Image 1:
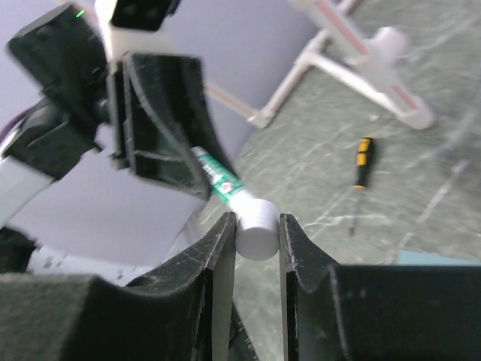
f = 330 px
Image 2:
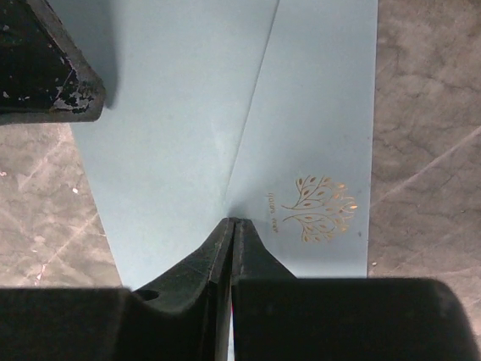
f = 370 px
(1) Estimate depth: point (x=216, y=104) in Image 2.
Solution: 13.1cm
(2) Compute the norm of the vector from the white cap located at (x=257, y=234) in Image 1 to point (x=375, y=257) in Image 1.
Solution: 35.9cm
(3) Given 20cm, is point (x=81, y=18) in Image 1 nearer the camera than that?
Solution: no
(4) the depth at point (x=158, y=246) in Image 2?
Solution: 16.0cm
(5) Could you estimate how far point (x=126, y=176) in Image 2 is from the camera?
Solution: 14.6cm
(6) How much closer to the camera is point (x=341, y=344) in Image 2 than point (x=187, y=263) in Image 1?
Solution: 6.0cm
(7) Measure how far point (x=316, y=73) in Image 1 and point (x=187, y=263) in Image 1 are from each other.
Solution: 70.0cm
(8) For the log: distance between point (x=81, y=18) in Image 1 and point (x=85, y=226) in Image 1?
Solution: 63.5cm
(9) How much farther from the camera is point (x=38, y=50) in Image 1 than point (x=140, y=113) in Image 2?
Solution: 16.0cm
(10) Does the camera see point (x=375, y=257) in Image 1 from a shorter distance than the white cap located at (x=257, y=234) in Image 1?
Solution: no
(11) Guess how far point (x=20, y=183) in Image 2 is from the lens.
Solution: 15.1cm
